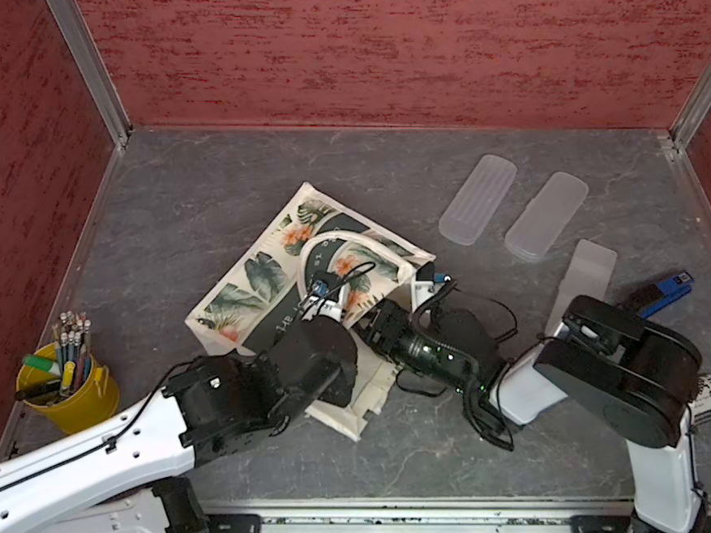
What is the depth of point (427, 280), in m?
0.828
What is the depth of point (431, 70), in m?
1.141
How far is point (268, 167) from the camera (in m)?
1.183
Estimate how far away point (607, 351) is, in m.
0.588
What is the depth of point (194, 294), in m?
0.991
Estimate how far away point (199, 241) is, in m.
1.061
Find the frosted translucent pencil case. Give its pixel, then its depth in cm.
(539, 227), 107.6 cm
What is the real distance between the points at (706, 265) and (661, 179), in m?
0.197
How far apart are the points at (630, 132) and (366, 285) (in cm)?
75.4
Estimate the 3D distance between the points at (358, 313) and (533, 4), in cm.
63.0
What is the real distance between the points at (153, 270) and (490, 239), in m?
0.602
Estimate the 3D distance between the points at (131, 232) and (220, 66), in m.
0.354
